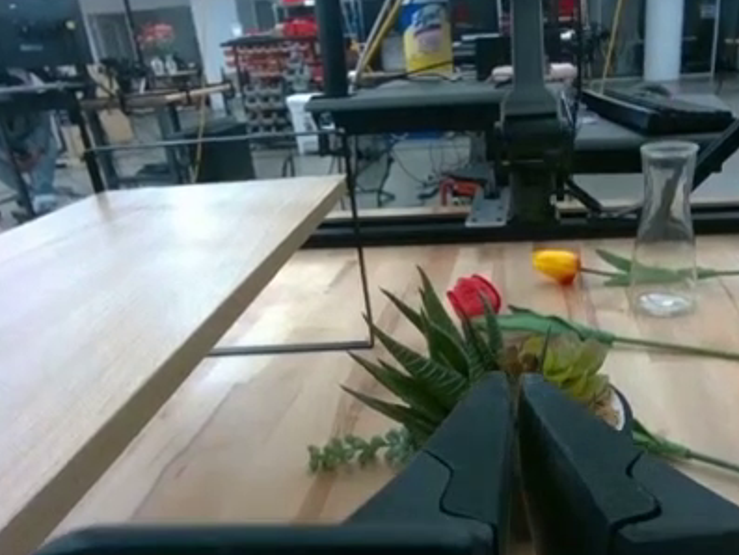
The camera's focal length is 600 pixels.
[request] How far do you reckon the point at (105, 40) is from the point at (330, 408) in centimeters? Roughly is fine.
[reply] 414 cm.
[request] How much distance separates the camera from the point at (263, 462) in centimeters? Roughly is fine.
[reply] 42 cm.
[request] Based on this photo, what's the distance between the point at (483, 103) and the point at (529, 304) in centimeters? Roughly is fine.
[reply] 37 cm.
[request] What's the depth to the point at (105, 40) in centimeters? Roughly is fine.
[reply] 398 cm.
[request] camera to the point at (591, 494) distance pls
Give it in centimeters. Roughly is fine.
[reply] 6 cm.
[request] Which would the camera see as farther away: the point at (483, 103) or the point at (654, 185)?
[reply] The point at (483, 103).
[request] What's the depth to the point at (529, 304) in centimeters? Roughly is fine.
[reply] 58 cm.
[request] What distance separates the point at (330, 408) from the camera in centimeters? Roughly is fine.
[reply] 47 cm.
